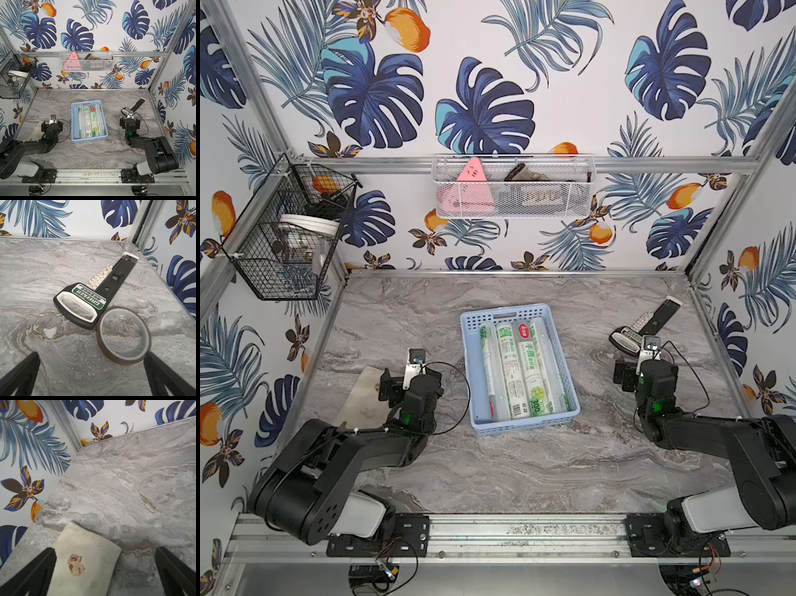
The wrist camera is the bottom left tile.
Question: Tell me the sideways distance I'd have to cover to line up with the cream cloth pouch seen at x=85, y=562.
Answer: Roughly 3.2cm to the left for the cream cloth pouch seen at x=85, y=562.

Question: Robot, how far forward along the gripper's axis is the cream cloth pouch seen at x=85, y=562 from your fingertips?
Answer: About 4.2cm along the axis.

